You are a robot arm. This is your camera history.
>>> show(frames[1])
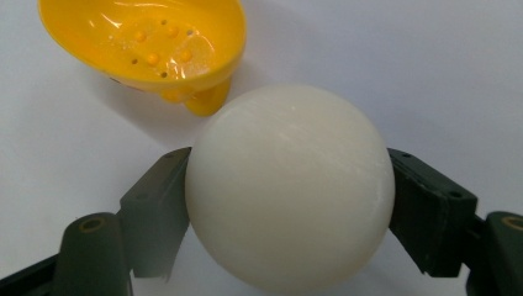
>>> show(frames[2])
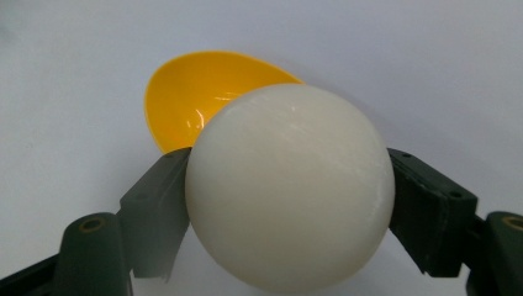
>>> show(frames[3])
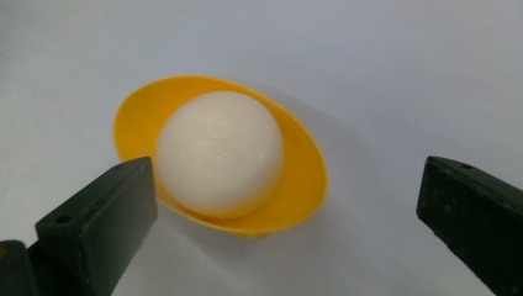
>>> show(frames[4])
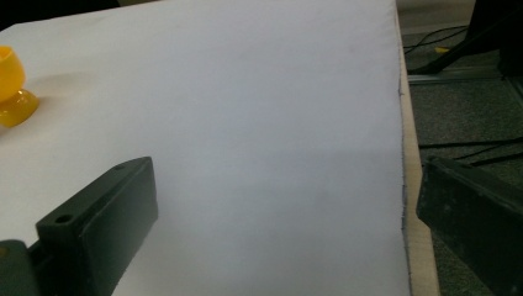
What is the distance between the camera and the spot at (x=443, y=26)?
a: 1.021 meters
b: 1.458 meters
b
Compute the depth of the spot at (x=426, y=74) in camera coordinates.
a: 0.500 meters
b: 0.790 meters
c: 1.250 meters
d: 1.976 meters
c
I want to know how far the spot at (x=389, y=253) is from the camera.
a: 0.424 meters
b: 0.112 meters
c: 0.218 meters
b
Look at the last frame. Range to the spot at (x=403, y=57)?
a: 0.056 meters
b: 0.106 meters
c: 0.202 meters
c
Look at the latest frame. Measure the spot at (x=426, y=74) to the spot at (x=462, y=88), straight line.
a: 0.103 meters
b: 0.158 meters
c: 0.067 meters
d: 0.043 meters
b
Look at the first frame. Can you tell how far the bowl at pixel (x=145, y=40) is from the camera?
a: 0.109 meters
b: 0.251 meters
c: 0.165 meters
c
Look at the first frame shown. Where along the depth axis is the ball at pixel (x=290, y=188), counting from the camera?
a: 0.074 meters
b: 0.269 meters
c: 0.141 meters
a
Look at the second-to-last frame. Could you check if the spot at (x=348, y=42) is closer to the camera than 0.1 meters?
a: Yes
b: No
b
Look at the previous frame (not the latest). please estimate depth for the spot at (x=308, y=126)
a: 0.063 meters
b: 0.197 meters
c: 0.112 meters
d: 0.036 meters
b
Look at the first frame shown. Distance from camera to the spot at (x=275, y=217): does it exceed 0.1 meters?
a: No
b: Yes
a
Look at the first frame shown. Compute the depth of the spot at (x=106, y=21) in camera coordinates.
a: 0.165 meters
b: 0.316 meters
a
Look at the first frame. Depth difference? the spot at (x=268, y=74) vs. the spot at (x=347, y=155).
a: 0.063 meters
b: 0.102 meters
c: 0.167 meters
b
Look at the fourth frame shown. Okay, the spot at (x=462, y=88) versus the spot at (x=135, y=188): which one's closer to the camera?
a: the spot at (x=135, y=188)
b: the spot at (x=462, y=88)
a
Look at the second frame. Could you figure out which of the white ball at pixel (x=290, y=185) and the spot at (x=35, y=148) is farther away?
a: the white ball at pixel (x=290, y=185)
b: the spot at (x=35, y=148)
b
